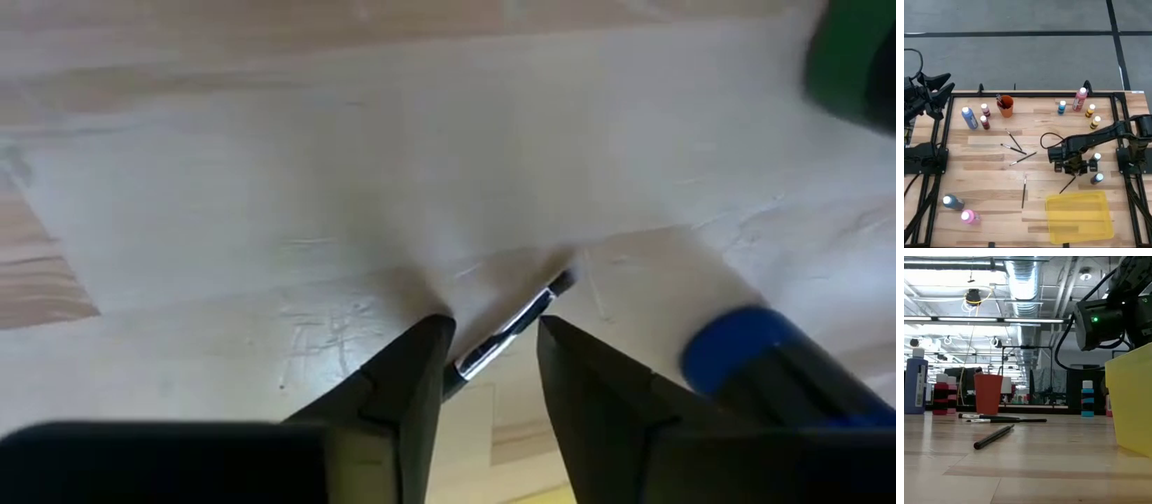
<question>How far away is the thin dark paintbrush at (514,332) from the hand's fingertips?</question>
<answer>roughly 0.5 cm</answer>
